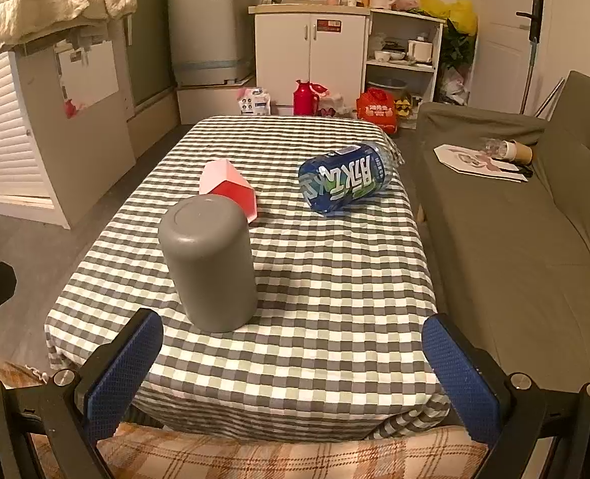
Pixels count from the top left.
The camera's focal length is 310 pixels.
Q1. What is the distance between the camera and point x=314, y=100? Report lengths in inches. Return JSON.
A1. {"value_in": 62.9}

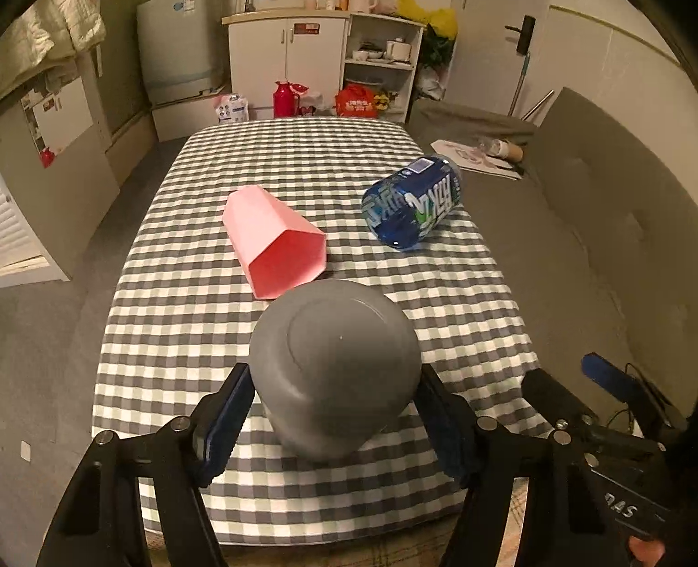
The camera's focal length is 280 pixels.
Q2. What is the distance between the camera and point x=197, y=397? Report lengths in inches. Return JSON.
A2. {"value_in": 6.7}

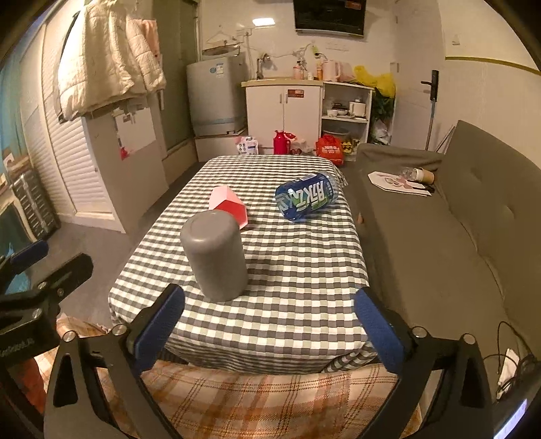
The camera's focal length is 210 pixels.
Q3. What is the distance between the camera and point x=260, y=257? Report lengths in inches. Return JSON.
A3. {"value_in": 12.5}

